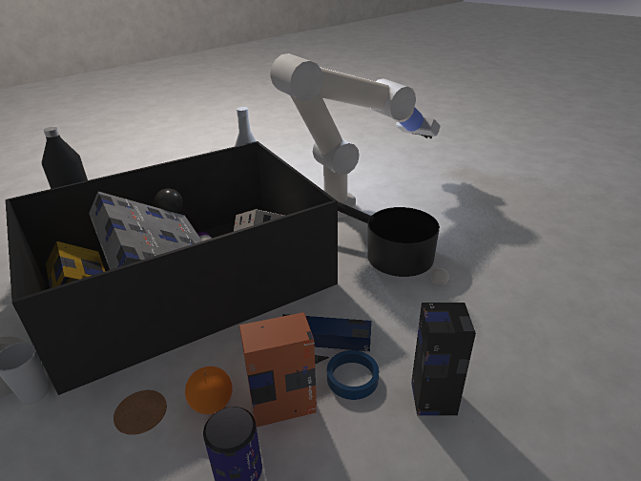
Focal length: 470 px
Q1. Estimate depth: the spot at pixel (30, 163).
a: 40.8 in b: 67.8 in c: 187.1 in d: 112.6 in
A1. b

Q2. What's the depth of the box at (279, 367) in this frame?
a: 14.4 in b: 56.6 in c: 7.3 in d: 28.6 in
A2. d

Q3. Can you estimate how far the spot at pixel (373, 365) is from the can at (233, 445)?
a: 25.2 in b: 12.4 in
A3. b

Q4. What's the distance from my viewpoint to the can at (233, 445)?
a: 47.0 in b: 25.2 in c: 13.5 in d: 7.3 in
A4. b

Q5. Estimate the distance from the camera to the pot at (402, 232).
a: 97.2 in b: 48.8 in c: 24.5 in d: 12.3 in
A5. b

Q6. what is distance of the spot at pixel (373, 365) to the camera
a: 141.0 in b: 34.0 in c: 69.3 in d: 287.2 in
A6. b

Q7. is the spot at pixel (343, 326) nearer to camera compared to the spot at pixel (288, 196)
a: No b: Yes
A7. b

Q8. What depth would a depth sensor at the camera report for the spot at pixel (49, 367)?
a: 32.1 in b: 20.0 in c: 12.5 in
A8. a

